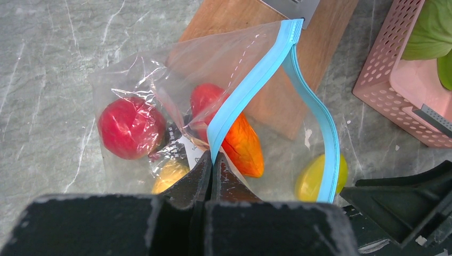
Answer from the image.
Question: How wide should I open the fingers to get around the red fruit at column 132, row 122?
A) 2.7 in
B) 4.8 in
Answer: A

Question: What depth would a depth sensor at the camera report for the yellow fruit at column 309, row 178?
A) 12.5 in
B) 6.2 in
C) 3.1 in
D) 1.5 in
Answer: A

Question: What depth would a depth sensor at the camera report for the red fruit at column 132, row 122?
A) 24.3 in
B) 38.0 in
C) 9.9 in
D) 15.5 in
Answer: C

